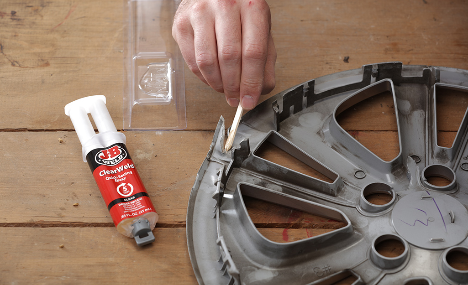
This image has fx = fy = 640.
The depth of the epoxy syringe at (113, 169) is 55.6cm.
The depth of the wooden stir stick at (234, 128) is 58.6cm.
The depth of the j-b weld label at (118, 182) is 55.2cm.
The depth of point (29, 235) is 55.5cm.
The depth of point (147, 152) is 61.4cm.
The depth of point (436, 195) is 55.0cm.
